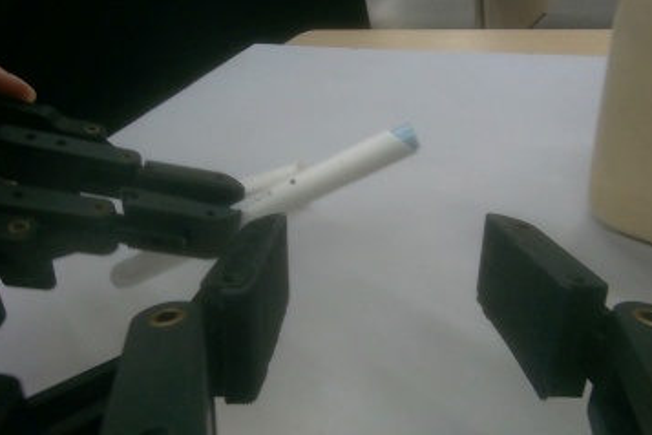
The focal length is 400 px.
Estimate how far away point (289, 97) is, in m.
0.406
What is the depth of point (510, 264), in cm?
8.5
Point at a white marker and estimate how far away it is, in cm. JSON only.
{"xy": [391, 145], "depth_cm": 14.6}
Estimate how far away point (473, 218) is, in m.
0.224
